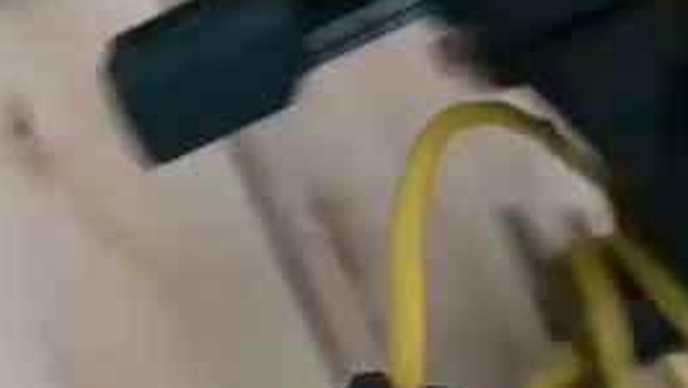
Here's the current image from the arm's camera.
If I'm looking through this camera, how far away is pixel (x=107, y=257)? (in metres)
0.217 metres
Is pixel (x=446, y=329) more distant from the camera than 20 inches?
No
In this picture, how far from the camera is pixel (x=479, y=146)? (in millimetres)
256 millimetres
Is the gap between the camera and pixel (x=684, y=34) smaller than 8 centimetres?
No
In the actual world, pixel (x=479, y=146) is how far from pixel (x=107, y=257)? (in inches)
4.5 inches
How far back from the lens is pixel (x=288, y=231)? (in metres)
0.230 metres
